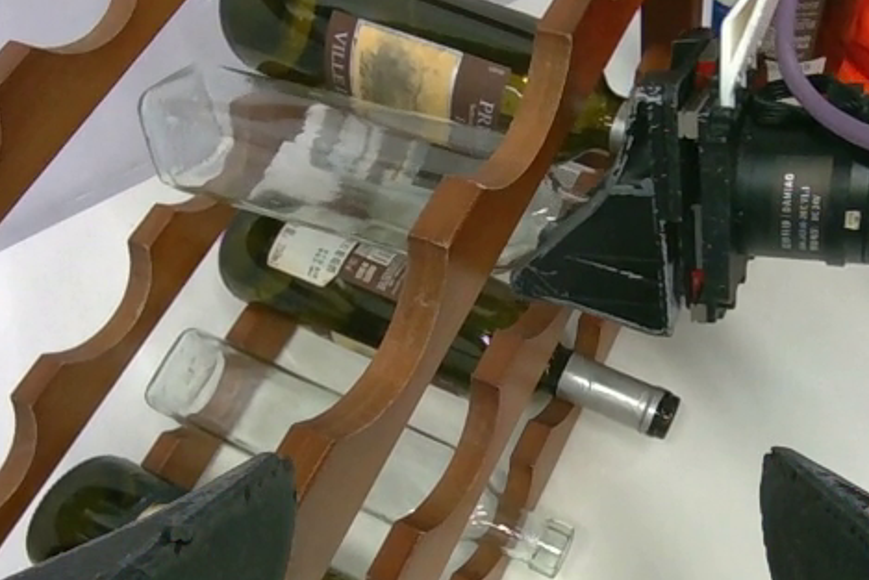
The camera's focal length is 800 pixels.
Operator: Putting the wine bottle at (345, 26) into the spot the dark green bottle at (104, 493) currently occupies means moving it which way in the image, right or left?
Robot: left
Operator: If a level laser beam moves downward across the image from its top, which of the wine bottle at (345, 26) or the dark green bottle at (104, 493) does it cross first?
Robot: the wine bottle
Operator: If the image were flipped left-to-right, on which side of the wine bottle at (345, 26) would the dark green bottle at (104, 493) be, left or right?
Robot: right
